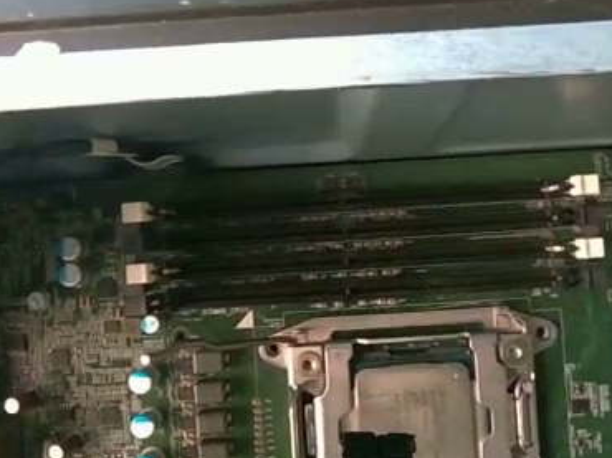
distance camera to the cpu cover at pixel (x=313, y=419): 22.4 cm
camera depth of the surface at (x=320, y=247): 22.9 cm
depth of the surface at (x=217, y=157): 22.2 cm
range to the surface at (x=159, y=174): 23.3 cm
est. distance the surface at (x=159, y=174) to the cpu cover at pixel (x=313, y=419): 10.0 cm
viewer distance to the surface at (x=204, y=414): 22.5 cm
